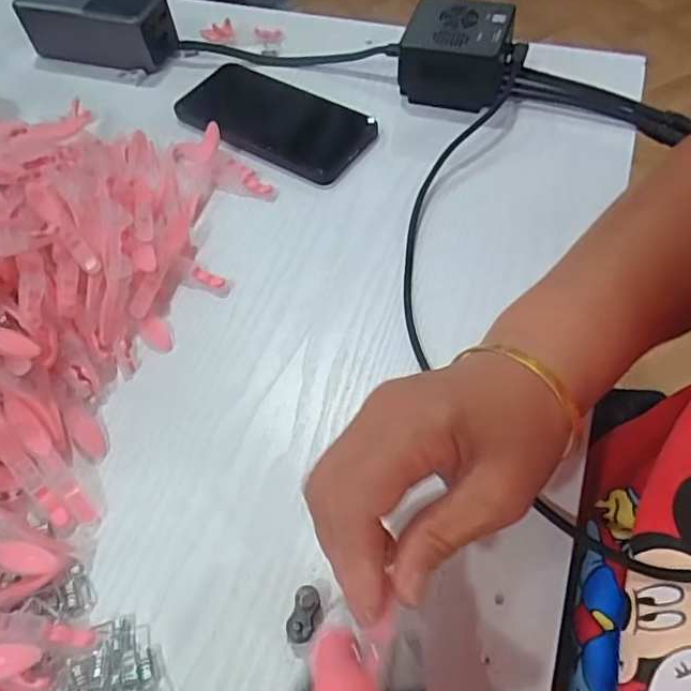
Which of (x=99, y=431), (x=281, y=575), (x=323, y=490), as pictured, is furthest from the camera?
(x=99, y=431)

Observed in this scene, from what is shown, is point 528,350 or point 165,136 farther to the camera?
point 165,136

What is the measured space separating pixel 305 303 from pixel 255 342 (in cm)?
4.2

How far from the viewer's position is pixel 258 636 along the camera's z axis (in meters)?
0.28

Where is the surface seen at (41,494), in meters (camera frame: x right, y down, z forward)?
(-0.159, 0.078, 0.315)

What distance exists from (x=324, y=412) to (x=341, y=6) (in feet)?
8.42

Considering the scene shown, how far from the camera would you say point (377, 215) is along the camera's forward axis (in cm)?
42.2

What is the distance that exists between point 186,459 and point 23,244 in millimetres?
162

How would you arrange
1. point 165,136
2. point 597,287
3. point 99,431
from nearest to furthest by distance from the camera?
point 597,287 → point 99,431 → point 165,136

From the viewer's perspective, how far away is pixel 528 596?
0.28m

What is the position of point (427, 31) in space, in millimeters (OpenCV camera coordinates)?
(63, -239, 455)

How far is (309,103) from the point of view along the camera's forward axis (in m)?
0.48

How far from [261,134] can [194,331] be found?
0.18m

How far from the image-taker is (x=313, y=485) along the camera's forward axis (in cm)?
22.3

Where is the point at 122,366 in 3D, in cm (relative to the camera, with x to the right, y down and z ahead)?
(-13.5, 1.3, 36.3)

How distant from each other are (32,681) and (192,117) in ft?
1.29

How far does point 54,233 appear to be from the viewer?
0.37 meters

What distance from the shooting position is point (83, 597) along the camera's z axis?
298 millimetres

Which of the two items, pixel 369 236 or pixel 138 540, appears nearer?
pixel 138 540

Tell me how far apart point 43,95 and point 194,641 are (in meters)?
0.48

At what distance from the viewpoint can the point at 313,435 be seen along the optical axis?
0.34 m

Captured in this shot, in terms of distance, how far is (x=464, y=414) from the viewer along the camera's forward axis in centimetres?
21.4
